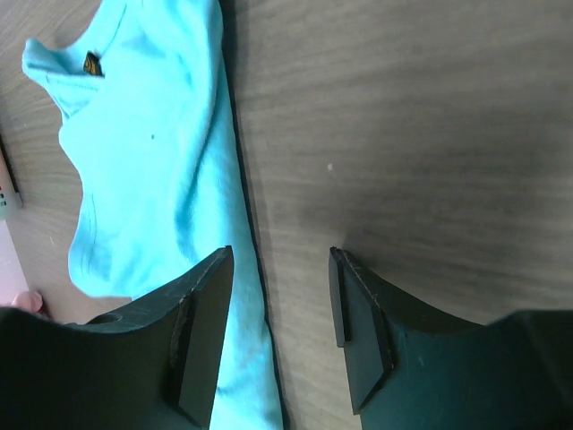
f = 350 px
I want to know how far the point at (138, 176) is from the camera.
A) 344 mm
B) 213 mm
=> B)
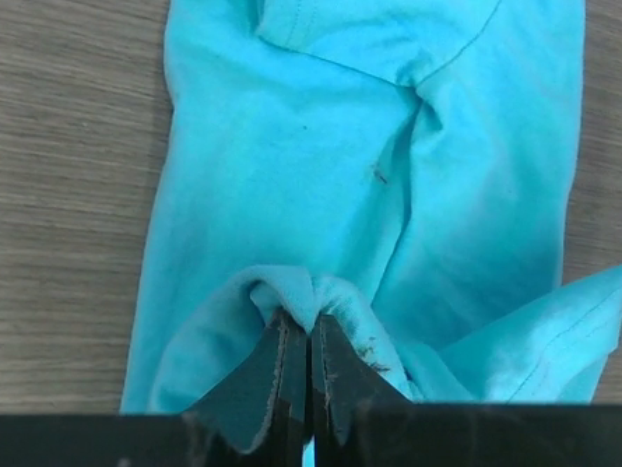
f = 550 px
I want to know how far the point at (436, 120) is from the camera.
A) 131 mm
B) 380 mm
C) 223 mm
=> C)
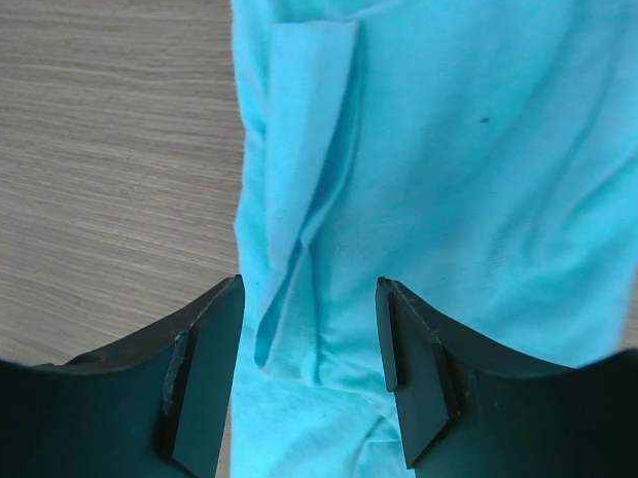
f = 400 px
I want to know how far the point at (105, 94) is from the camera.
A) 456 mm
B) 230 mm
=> B)
